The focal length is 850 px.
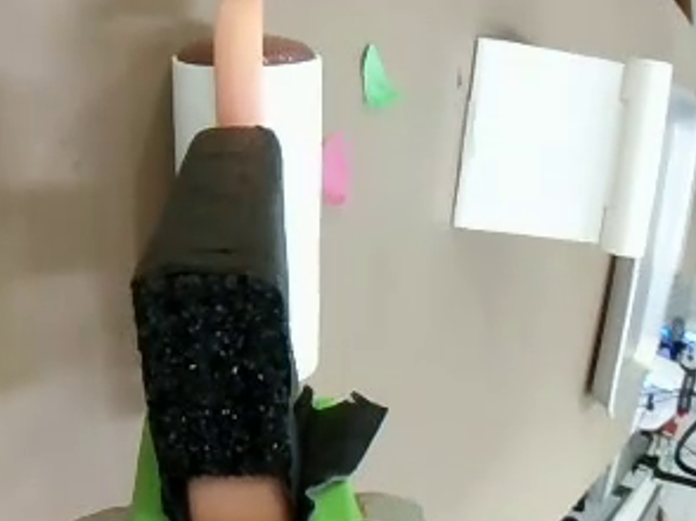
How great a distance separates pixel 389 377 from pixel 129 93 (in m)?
0.238

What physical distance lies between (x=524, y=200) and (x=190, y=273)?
38.0 cm

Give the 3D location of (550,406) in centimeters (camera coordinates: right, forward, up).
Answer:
(18.2, 74.5, -13.0)

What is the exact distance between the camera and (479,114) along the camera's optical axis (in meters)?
0.448

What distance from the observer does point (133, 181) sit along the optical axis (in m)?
0.248

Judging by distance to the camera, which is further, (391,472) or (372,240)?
(391,472)

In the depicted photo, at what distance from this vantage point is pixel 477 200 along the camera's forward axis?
0.457 meters

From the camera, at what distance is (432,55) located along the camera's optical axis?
397 mm

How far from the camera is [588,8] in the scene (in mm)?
608

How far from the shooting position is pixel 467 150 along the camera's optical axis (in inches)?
17.76

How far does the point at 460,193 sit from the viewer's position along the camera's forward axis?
1.493 feet

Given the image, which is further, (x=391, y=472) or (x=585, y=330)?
(x=585, y=330)

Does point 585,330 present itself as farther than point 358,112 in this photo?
Yes

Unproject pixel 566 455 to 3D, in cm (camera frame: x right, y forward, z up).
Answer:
(23.2, 86.4, -20.3)

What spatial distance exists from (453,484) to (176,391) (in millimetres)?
483

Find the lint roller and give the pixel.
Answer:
(242, 140)

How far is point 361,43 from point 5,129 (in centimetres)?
17.5

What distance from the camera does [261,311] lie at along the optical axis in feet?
0.331
